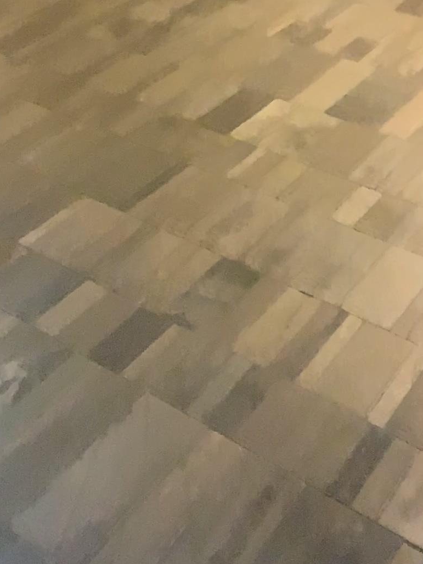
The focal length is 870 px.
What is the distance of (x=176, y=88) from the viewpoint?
442 centimetres

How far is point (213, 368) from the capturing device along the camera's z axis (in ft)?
9.75

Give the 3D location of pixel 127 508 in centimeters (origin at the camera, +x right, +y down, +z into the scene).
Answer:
(-24, 63, 256)

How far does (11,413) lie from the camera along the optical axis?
2.82 meters

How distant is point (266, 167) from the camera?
389 cm

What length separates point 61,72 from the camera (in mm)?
4581

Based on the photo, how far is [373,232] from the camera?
11.5 ft

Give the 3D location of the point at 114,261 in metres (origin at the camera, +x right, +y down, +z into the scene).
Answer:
(-0.37, -0.08, 3.39)

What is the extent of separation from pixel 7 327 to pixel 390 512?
1.43 meters

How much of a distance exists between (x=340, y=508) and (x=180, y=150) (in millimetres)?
1965

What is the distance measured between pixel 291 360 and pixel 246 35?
2480 millimetres

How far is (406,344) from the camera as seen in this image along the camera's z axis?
304cm

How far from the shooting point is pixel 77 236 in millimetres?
3509

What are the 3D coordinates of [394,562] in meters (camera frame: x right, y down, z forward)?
(0.49, 0.74, 2.43)

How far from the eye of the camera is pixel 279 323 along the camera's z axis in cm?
312
